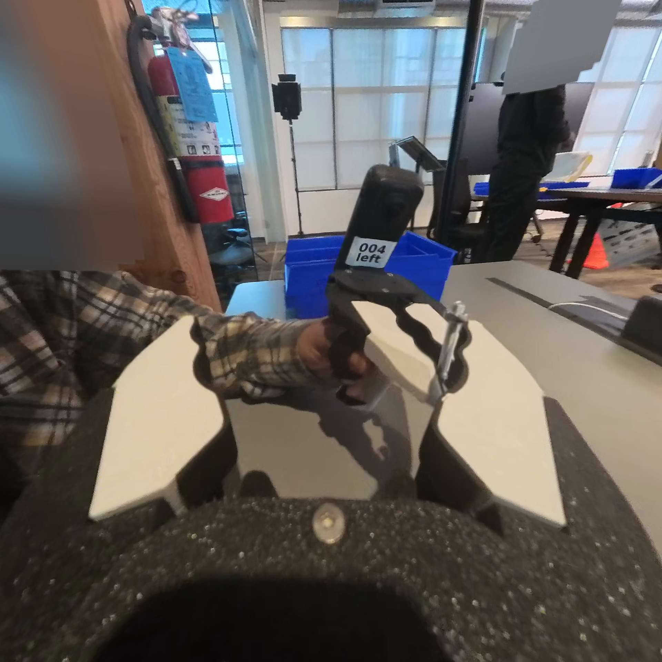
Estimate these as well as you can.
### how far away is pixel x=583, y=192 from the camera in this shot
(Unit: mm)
1651 mm.

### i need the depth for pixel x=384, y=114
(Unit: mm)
4480 mm.

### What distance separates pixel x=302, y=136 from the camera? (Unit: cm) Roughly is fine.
446 cm.

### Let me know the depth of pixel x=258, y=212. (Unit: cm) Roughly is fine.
448 cm.

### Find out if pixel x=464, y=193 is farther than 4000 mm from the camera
No.

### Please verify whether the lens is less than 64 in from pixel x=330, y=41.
No.

